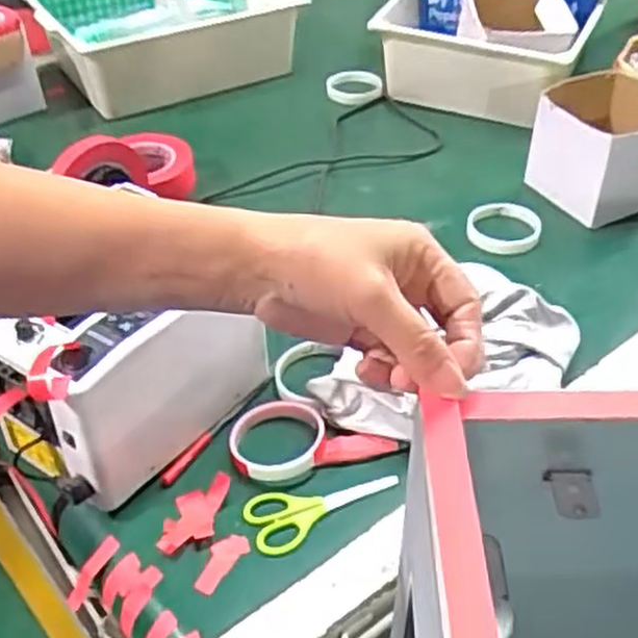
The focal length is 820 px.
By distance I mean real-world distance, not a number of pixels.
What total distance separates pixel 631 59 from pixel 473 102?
0.211m

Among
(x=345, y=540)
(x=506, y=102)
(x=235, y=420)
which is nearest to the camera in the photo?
(x=345, y=540)

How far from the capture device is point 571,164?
976mm

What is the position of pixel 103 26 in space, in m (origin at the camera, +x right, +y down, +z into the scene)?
(-0.334, -0.453, 1.299)

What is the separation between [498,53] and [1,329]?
73.3 cm

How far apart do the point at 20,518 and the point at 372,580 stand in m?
0.545

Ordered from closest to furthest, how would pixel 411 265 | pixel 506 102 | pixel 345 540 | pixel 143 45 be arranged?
pixel 411 265 < pixel 345 540 < pixel 506 102 < pixel 143 45

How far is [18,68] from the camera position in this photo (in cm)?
118.3

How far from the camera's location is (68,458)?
0.648m

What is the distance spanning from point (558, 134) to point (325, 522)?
0.569 m

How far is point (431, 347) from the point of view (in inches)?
12.83

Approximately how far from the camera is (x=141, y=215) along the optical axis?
343 mm

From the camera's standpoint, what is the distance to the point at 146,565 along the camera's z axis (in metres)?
0.634

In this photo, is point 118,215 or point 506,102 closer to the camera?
point 118,215

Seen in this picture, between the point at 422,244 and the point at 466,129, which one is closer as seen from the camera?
the point at 422,244

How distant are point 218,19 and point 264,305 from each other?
37.46 inches

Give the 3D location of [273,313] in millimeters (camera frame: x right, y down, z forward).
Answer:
(-20, -2, 354)

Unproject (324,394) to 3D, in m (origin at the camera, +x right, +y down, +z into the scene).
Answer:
(0.005, 0.069, 0.743)

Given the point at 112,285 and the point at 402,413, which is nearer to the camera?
the point at 112,285

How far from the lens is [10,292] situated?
1.195ft

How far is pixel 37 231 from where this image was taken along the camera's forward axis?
1.158ft

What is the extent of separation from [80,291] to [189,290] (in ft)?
0.167

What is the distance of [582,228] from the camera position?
0.995 m
